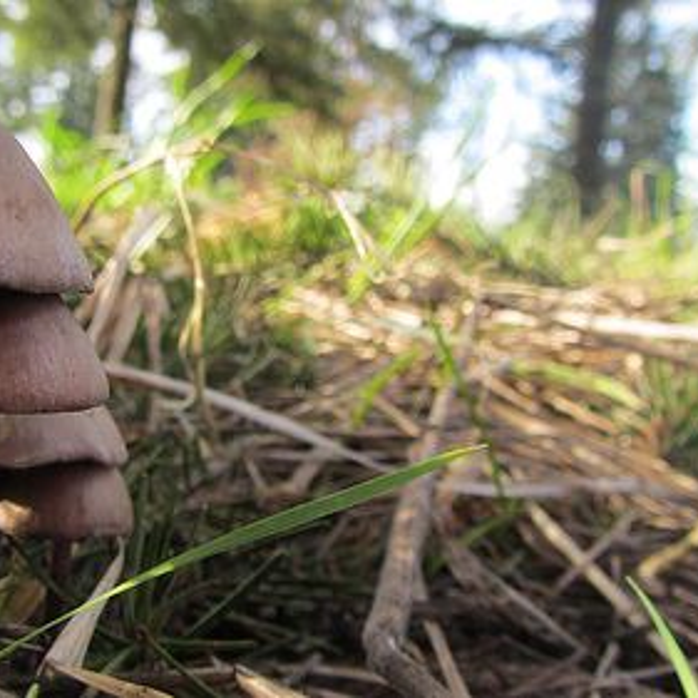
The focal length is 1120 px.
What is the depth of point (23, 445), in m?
0.190
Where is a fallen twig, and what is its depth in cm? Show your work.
Pixel: (239, 411)
Opposite edges: (105, 363), (388, 468)
Size in the image = sqrt((388 - 105)**2 + (468 - 363)**2) = 302 px
True size ~ 7.0 cm
Depth = focal length * true size / size in the image = 1120 * 7.0 / 302 = 26.0 cm
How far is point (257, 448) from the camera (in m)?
0.291
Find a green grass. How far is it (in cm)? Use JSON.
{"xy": [224, 547], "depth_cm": 15.9}
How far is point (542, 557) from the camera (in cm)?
28.0
